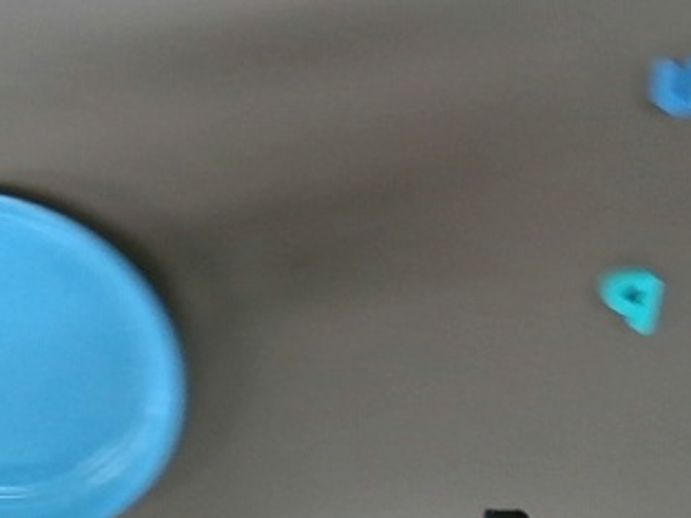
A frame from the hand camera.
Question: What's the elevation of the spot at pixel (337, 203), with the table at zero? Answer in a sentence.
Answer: Its height is 0.0 centimeters.

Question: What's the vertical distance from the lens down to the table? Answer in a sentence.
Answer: The camera is at 38.4 centimeters.

